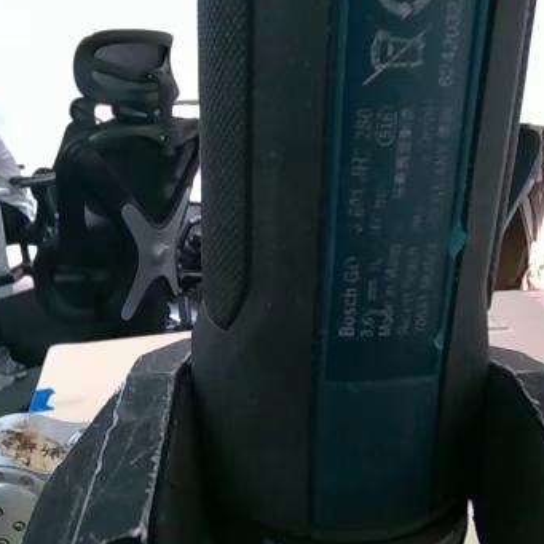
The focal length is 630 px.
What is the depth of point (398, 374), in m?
0.07
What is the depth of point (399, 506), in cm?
7.4
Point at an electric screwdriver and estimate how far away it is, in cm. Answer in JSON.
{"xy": [366, 34], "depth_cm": 5.7}
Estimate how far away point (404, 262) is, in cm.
6.3
